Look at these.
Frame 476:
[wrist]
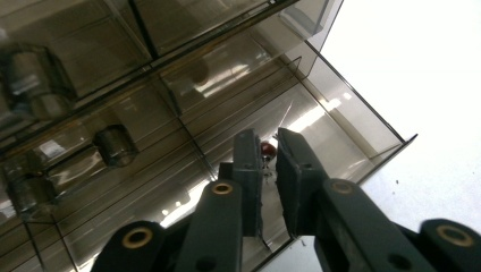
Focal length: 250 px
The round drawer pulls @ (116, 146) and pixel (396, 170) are 5.3 inches apart.
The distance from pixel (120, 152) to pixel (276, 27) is 2.7 inches.
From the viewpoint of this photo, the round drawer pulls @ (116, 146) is 2.9 inches away.
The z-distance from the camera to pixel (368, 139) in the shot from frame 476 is 5.4 inches.
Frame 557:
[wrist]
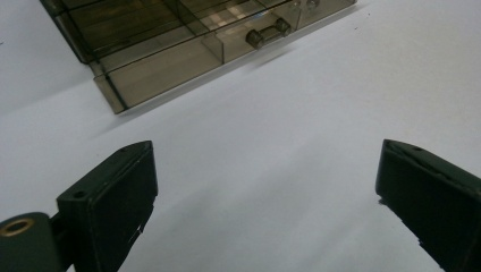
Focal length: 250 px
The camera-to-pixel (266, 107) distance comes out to 6.3 inches.
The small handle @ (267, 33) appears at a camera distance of 6.8 inches.
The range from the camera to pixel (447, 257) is 2.5 inches.
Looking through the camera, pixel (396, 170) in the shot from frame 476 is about 5.2 inches away.
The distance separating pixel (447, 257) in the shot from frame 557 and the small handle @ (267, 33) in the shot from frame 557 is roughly 6.1 inches.
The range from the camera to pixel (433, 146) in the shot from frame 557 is 5.8 inches.
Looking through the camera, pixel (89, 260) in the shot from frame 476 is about 4.3 inches away.
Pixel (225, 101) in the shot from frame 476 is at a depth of 5.4 inches.
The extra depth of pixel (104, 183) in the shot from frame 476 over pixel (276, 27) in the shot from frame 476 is 1.1 inches.
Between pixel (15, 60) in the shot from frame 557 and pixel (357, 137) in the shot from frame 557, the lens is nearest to pixel (357, 137) in the shot from frame 557.
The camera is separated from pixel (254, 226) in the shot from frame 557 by 4.7 inches.
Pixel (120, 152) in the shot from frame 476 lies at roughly 2.9 inches from the camera.
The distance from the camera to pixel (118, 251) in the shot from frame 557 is 2.6 inches.
